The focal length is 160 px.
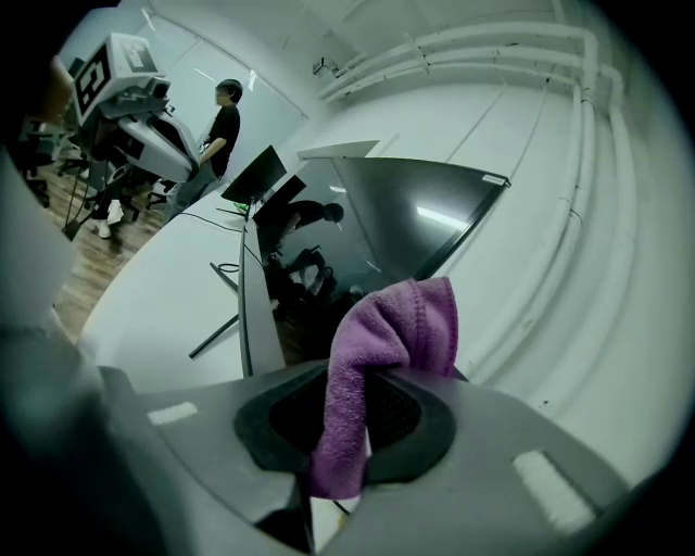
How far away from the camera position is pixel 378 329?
0.318 feet

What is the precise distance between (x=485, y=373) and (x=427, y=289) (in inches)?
16.02

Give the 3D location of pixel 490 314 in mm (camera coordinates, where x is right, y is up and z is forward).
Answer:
(397, -100, 367)

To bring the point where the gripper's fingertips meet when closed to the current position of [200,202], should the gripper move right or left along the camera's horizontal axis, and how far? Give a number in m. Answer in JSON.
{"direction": "left", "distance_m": 0.837}

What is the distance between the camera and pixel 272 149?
679mm

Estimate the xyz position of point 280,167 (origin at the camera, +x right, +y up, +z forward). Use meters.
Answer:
(-0.470, 0.783, 0.993)

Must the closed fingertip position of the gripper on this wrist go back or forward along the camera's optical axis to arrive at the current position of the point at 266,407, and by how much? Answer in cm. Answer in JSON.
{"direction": "back", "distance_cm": 5.8}

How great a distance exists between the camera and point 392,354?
0.089m

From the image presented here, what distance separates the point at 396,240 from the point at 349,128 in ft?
6.870

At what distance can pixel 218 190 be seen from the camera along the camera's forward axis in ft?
3.739

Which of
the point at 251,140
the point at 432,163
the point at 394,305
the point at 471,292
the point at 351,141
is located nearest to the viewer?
the point at 394,305

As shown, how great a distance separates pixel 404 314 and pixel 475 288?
1.549 ft

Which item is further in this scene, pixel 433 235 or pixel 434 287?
pixel 433 235

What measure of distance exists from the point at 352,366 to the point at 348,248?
0.128m

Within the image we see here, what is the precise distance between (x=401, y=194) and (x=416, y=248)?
0.286ft

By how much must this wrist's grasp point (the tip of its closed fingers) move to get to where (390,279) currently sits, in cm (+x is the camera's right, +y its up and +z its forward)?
(4.4, 5.2, 3.1)

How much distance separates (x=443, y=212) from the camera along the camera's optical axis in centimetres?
13.9

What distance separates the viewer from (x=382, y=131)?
1020 mm

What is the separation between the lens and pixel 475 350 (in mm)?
321

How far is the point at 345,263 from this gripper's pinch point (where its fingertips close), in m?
0.096

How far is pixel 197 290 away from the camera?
33.2cm

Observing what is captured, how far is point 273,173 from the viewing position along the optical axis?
971 mm

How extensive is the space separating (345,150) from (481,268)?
1.649m

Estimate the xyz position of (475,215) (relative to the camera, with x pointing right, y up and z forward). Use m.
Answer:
(0.113, 0.055, 0.119)

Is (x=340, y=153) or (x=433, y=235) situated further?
(x=340, y=153)

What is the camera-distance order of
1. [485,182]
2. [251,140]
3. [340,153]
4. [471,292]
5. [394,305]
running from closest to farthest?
[394,305] → [485,182] → [471,292] → [340,153] → [251,140]

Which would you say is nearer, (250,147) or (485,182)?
(485,182)
